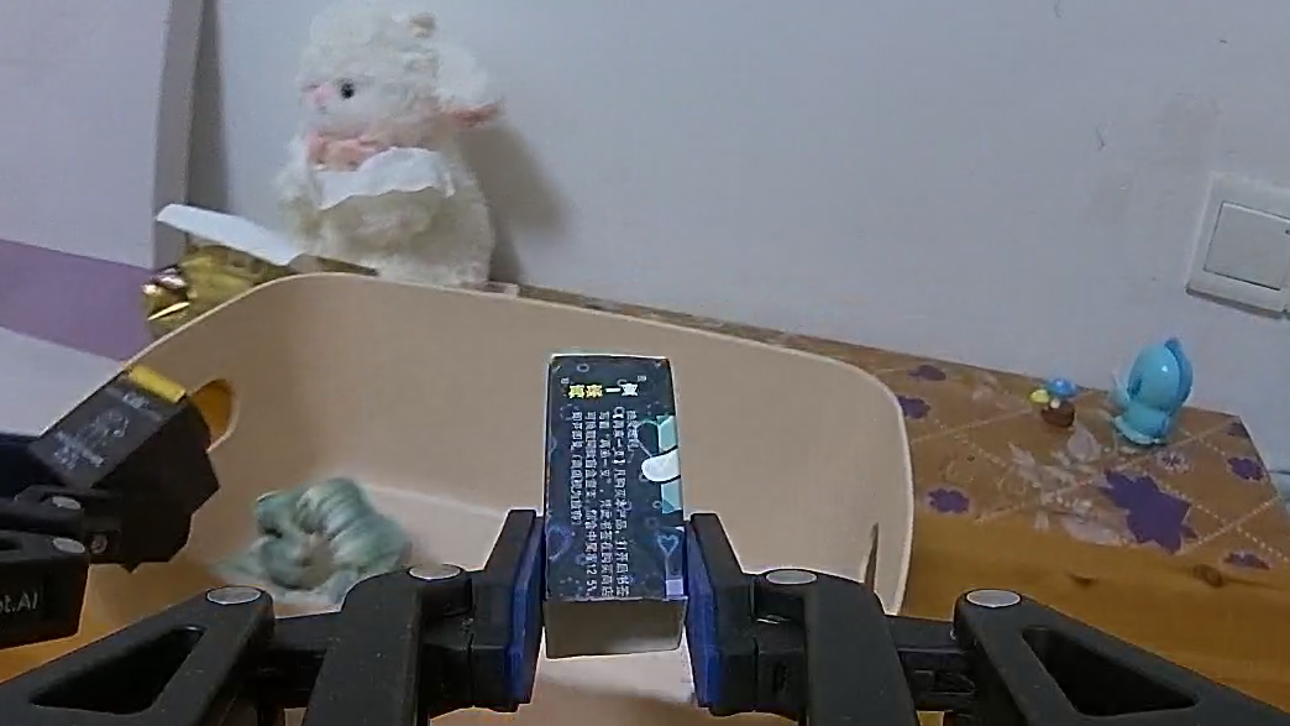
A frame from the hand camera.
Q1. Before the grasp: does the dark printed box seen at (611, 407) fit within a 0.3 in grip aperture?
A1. Nope

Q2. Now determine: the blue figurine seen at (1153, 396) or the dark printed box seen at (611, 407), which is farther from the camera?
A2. The blue figurine

